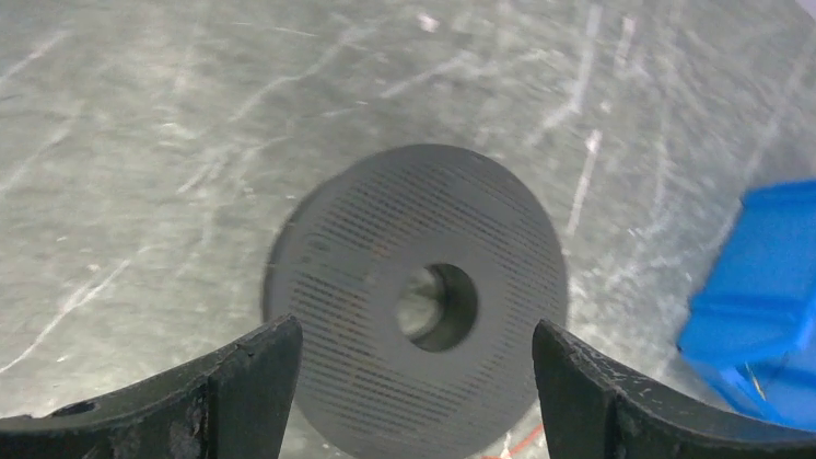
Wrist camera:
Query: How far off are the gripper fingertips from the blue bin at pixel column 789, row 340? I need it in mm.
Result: approximately 375 mm
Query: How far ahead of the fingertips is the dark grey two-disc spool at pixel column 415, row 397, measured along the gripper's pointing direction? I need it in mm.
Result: approximately 38 mm
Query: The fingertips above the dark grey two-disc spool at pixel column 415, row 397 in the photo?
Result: yes
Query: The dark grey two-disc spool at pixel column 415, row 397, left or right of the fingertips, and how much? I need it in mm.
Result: left 6 mm
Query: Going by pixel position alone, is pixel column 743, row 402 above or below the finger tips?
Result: below
